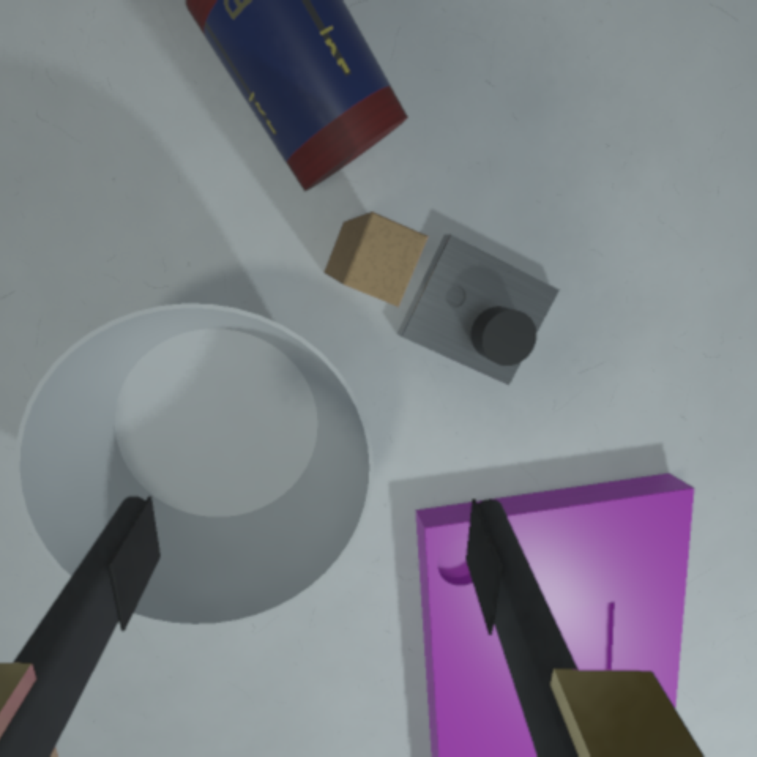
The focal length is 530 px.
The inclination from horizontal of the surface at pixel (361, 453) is 78°.
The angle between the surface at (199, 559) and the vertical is 17°.
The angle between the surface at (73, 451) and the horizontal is 73°.
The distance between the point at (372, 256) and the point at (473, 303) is 11.1 cm.
